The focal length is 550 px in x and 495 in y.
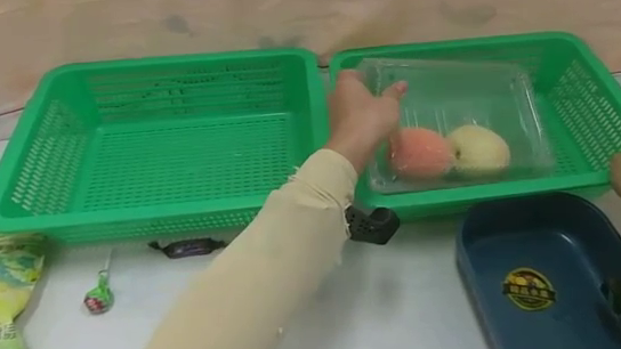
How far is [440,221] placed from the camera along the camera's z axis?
64.2 centimetres

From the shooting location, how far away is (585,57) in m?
0.67

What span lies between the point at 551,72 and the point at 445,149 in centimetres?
25.0

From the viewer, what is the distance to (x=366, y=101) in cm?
51.4

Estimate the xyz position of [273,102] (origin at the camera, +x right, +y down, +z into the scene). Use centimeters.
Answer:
(-5.1, -11.1, 75.9)

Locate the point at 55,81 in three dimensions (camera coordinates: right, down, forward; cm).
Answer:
(-31.6, -12.8, 69.0)

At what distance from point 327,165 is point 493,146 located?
0.746ft

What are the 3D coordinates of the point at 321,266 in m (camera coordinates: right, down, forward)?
(0.010, 0.076, 0.441)

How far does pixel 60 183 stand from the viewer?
68.8cm

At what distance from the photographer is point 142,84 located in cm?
73.4

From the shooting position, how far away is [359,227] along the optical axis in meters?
0.47

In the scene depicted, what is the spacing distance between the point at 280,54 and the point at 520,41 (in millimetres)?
317

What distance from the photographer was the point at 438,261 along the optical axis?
2.056 feet

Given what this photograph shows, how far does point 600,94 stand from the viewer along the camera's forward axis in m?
0.65

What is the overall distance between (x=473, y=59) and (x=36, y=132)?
1.804ft

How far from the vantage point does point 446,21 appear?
688mm
